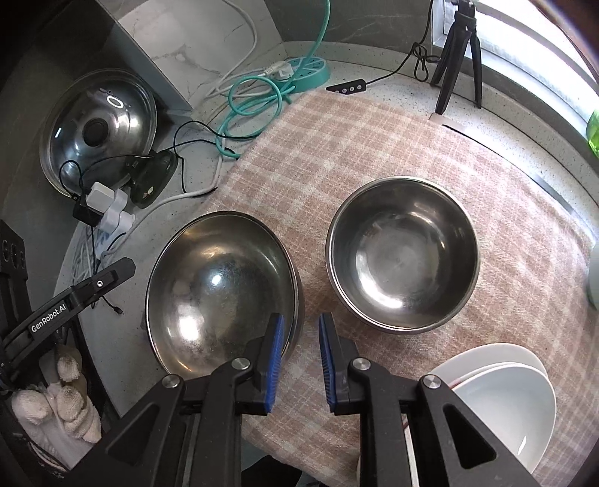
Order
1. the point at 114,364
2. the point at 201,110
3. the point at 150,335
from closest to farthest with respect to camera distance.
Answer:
the point at 150,335
the point at 114,364
the point at 201,110

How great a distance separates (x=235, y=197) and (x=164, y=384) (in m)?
0.24

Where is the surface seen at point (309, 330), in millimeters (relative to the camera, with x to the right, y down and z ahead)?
(8, 63, 202)

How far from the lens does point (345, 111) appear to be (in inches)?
10.40

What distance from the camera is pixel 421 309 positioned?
0.15m

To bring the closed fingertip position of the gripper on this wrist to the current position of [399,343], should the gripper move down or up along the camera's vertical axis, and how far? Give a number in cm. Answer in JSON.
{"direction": "down", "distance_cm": 3.5}

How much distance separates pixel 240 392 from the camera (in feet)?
0.22

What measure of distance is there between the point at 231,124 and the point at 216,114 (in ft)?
0.25

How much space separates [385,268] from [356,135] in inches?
6.70

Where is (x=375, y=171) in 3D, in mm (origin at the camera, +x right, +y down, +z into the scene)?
(79, -95, 224)

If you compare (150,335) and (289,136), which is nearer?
(150,335)

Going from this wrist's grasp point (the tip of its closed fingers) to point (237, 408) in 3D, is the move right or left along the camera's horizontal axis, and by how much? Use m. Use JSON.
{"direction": "left", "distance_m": 0.021}

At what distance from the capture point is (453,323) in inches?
6.58

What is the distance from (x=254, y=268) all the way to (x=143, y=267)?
277mm

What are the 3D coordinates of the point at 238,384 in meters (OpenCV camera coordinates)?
(-0.022, 0.043, 0.070)

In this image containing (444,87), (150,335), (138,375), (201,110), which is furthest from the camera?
(201,110)

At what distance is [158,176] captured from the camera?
370 millimetres

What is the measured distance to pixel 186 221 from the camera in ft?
1.06

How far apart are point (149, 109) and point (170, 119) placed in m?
0.07

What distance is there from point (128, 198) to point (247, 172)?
0.33 m

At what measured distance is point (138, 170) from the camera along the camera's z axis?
0.39 meters

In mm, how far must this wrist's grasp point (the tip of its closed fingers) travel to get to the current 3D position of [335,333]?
33

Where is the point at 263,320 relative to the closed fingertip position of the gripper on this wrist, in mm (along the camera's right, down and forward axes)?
(-29, 9, 40)

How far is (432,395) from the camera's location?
0.06 m

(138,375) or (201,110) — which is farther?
(201,110)

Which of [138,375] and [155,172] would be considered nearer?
[138,375]

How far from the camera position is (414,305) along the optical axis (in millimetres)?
163
